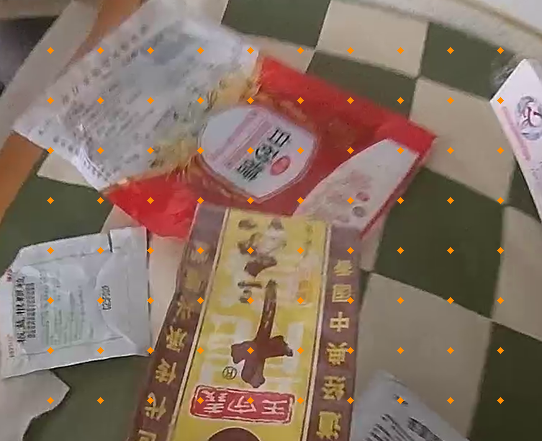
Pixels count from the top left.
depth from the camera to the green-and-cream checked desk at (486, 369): 239 millimeters
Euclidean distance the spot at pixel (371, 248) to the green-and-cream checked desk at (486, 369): 106 millimeters
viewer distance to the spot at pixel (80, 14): 401 millimeters
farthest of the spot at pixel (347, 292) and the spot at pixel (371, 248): the spot at pixel (371, 248)
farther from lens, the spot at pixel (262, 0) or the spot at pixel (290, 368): the spot at pixel (262, 0)
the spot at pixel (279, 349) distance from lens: 116 millimeters
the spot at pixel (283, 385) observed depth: 107 millimeters
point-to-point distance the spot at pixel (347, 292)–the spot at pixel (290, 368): 32 millimeters
